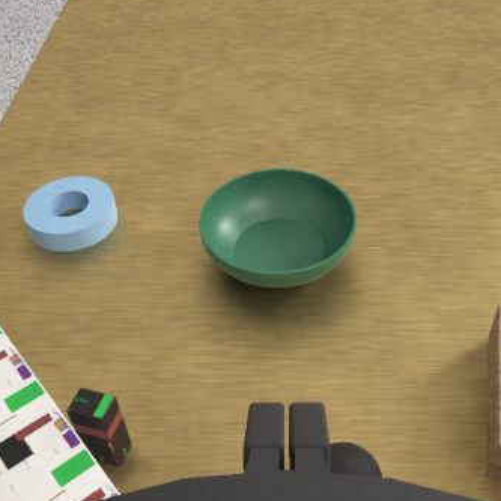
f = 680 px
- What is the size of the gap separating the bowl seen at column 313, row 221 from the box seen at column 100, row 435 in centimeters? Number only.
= 12.8
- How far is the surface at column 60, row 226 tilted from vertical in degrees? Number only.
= 88
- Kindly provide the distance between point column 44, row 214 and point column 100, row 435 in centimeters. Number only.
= 22.3
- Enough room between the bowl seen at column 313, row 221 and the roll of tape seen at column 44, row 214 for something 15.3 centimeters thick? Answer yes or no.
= No.
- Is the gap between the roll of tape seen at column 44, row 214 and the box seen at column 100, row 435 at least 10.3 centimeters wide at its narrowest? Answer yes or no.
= Yes.
